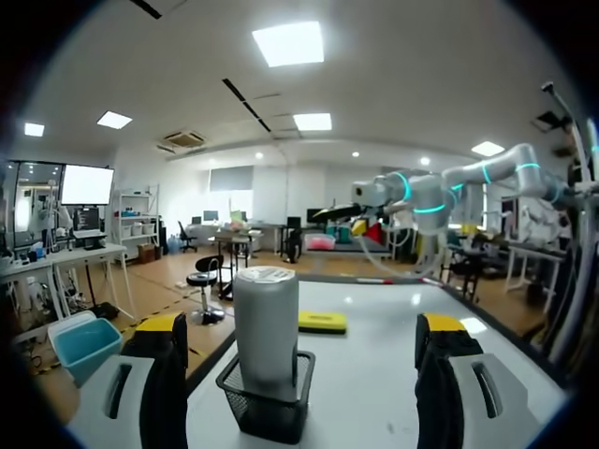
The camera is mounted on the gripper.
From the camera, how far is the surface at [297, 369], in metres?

0.140 metres.

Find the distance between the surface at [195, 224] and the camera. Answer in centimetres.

481.3 centimetres.

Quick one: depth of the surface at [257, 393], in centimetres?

11.9 centimetres.

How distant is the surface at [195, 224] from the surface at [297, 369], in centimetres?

554.0 centimetres.

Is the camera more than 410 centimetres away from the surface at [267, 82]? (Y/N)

N.

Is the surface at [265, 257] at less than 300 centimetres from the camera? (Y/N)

N.

